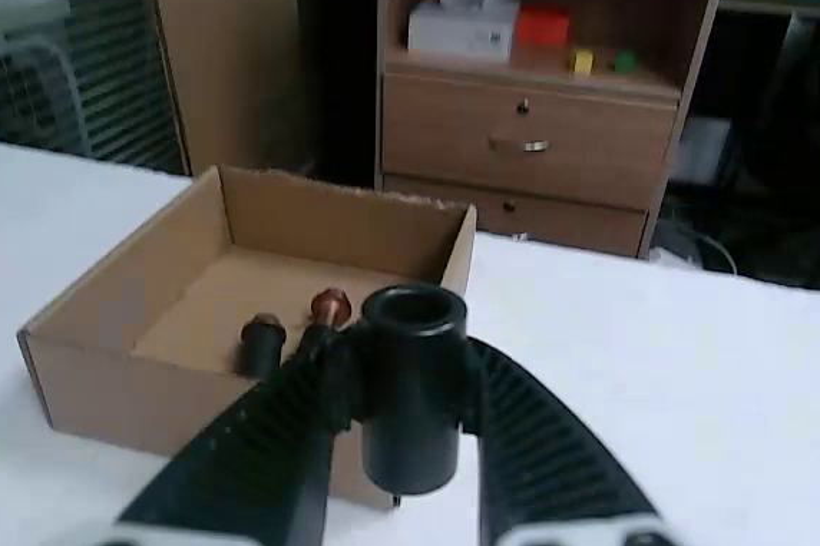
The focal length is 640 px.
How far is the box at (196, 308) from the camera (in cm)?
29.0
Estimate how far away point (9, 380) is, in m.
0.289
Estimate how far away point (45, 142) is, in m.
0.953
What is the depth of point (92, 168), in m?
0.467
